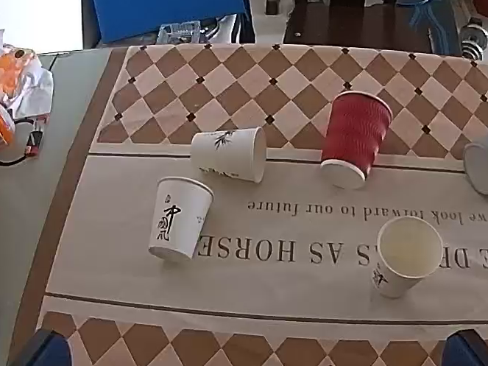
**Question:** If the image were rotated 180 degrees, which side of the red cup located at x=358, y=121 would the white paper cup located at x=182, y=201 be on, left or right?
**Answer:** right

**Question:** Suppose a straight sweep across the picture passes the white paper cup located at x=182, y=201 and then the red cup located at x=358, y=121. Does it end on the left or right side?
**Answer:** right

